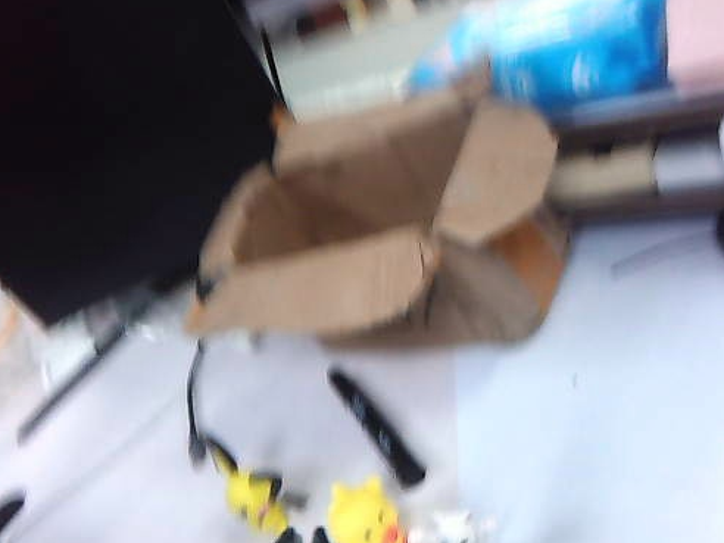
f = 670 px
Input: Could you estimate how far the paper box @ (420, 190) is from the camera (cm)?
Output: 50.2
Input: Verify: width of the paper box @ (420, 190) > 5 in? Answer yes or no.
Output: yes
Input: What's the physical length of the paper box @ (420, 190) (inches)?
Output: 10.2
